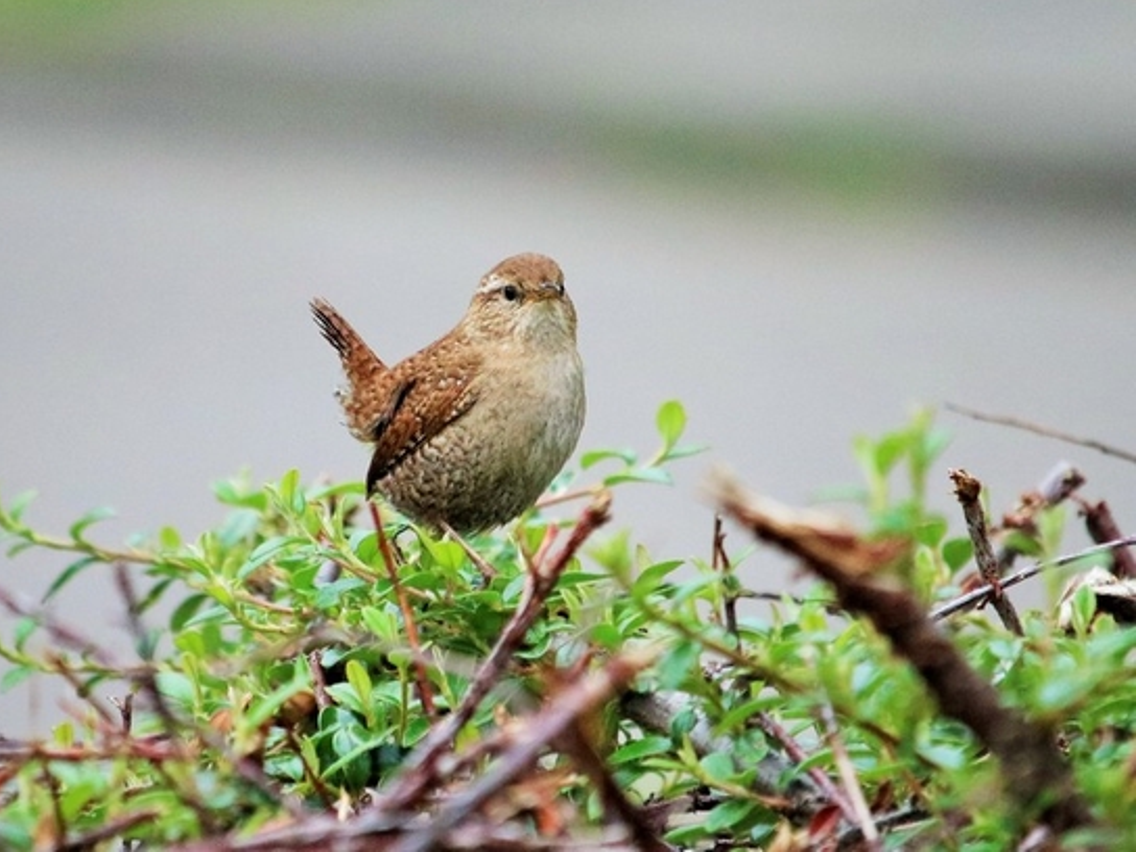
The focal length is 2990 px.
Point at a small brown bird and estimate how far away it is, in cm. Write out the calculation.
Location: (470, 401)
Edge pixels: (387, 500), (564, 285)
Size in pixels = sqrt((564 - 387)**2 + (500 - 285)**2) = 278 px
True size ~ 7.0 cm
Distance from the camera = focal length * true size / size in pixels = 2990 * 7.0 / 278 = 75.3 cm
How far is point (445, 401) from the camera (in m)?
0.754
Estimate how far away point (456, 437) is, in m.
0.744
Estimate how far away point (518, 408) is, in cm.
73.8
